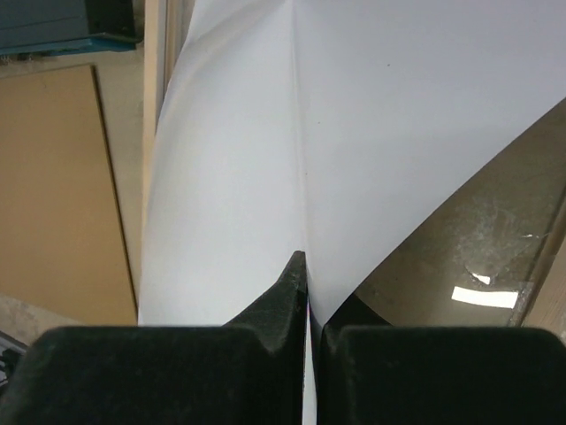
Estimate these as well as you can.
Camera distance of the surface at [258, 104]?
10.8 in

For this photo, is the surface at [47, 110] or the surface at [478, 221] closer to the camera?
the surface at [478, 221]

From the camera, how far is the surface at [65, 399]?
1.3 in

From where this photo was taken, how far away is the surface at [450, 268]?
9.7 in

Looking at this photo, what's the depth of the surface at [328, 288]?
4.0 in

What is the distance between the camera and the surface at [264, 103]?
10.7 in

